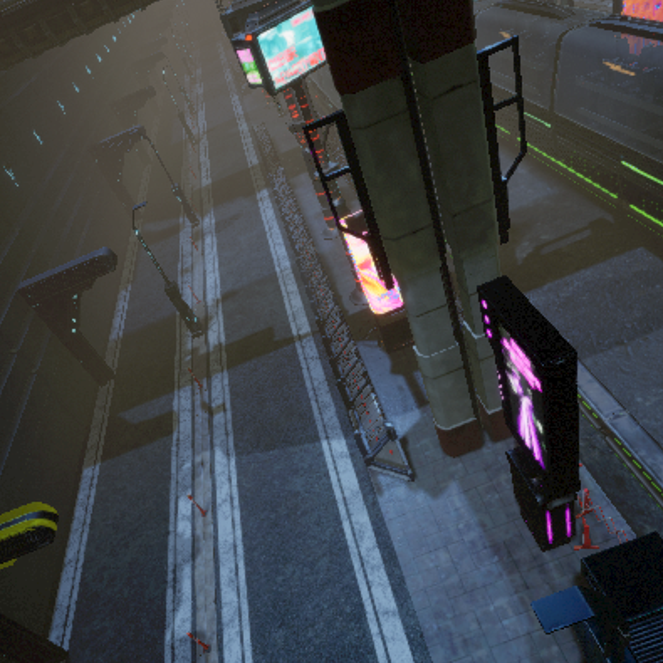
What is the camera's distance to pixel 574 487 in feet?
29.6

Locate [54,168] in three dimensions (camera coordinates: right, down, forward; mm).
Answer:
(-13782, -7836, 28775)

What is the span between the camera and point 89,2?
25267 millimetres

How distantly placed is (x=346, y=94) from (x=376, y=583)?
9931 millimetres

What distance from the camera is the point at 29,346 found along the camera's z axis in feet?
62.9

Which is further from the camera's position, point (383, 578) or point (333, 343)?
point (333, 343)

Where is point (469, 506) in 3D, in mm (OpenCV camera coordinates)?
(3401, 4332, 12639)

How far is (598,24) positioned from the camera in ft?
68.0

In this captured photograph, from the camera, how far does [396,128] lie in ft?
30.3

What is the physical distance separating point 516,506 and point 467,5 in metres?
9.86

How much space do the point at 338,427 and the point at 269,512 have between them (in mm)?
3381

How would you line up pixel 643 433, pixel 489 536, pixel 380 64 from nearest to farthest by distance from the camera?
1. pixel 380 64
2. pixel 489 536
3. pixel 643 433

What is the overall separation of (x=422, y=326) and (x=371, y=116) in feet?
13.9

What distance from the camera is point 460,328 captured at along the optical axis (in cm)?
1231

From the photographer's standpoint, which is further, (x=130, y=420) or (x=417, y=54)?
(x=130, y=420)

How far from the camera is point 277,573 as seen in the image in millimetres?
12877

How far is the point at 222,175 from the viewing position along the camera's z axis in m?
39.2

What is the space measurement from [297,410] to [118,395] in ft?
28.4

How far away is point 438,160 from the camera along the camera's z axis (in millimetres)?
9829

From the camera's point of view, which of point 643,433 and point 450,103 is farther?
point 643,433

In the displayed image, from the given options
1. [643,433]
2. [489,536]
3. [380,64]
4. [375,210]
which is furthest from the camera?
[643,433]

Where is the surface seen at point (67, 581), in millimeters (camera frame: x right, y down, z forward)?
(-7669, 7319, 14921)

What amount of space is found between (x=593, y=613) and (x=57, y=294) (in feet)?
66.7
